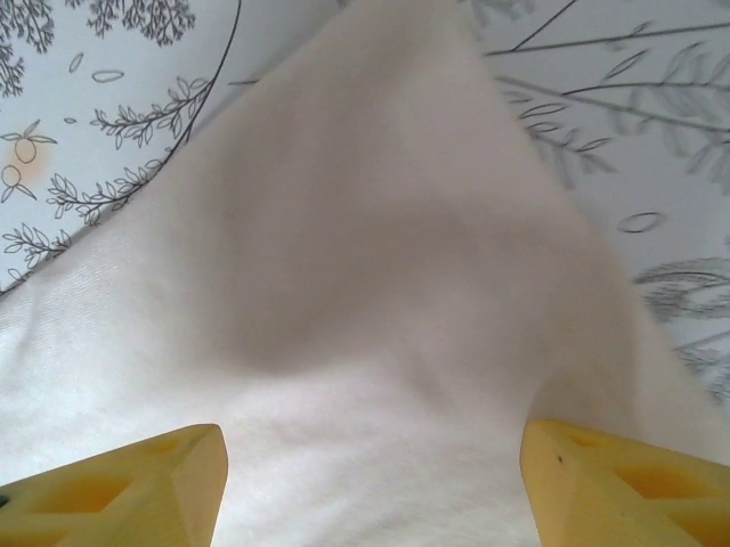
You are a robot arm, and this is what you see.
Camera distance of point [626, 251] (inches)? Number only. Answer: 3.7
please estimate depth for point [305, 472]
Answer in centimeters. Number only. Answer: 11.6
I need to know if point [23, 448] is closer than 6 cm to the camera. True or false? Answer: false
